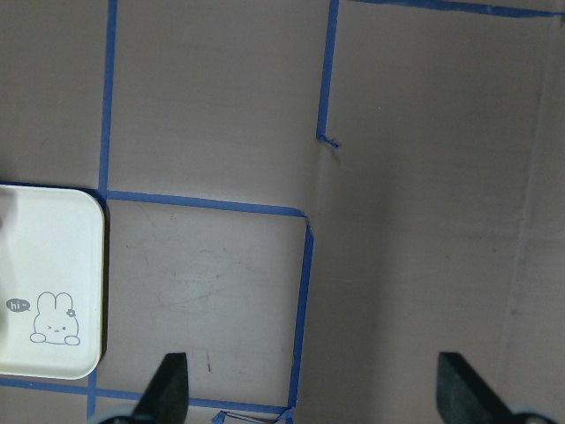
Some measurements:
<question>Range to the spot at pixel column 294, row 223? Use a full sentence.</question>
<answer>The range from the camera to the spot at pixel column 294, row 223 is 18.5 in.</answer>
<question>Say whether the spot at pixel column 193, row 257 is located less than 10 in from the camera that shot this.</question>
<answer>no</answer>
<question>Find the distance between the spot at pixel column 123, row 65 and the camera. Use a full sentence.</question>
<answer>Measured from the camera, the spot at pixel column 123, row 65 is 17.9 in away.</answer>
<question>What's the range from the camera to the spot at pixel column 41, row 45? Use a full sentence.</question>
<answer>The range from the camera to the spot at pixel column 41, row 45 is 17.8 in.</answer>
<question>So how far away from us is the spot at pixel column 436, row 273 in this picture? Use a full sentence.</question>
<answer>The spot at pixel column 436, row 273 is at a depth of 18.6 in.</answer>
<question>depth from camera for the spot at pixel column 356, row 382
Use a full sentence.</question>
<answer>The spot at pixel column 356, row 382 lies at roughly 19.2 in from the camera.</answer>
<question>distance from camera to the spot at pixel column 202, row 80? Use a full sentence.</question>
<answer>Relative to the camera, the spot at pixel column 202, row 80 sits at a depth of 17.9 in.</answer>
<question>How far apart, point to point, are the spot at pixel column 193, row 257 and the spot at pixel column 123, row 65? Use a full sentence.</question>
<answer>The distance from the spot at pixel column 193, row 257 to the spot at pixel column 123, row 65 is 9.0 in.</answer>
